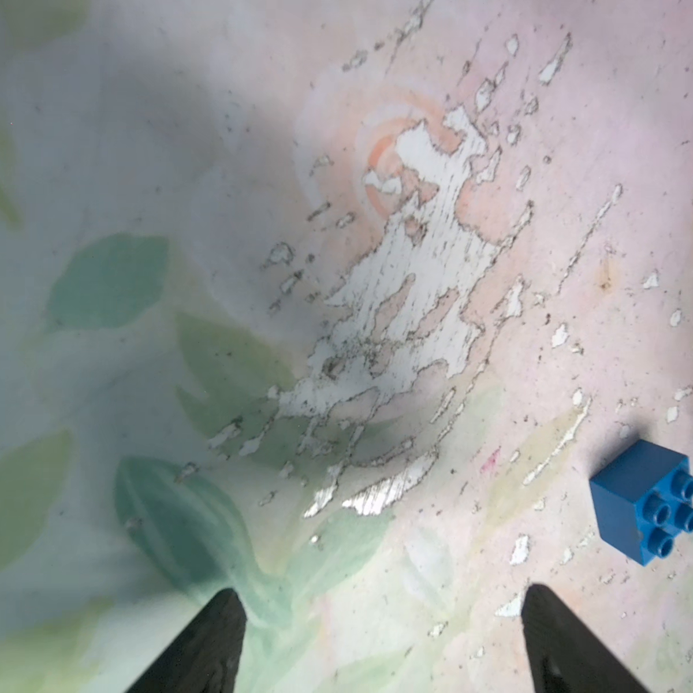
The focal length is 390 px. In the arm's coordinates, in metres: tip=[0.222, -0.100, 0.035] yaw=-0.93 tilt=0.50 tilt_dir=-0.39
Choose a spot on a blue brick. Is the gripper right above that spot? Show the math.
Blue brick: pixel (643, 492)
Going straight down, the gripper lands at: (349, 534)
Gap right in the picture: about 0.107 m
Gap up in the picture: about -0.002 m
Picture right, in the arm's axes = (cos(yaw), sin(yaw)) = (cos(-0.93), sin(-0.93)) = (0.598, -0.802)
Picture up, in the arm's axes = (-sin(yaw), cos(yaw)) = (0.802, 0.598)
Move = gap right * picture right + gap up * picture up = 0.107 * (0.598, -0.802) + (-0.002) * (0.802, 0.598) = (0.062, -0.087) m
New position = tip + move = (0.222, -0.100) + (0.062, -0.087) = (0.284, -0.187) m
Length of the move = sqrt(0.062^2 + (-0.087)^2) = 0.107 m
Lined up (within 0.02 m)? 0.107 >= 0.02, so no
